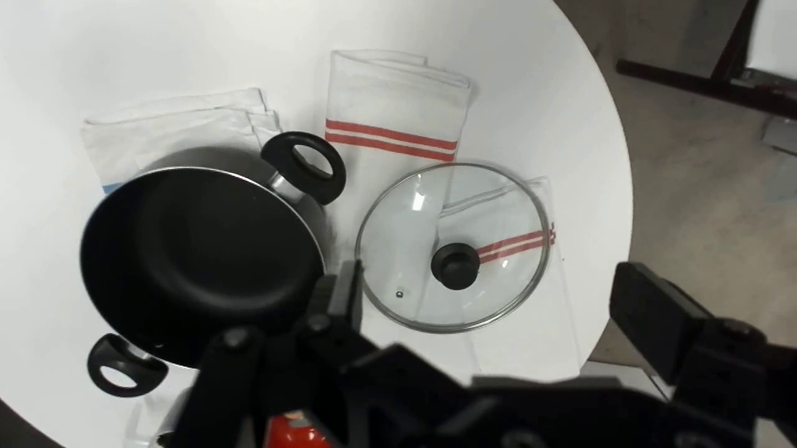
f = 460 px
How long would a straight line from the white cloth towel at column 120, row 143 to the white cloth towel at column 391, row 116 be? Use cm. 29.9
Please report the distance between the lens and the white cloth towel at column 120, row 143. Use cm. 50.2
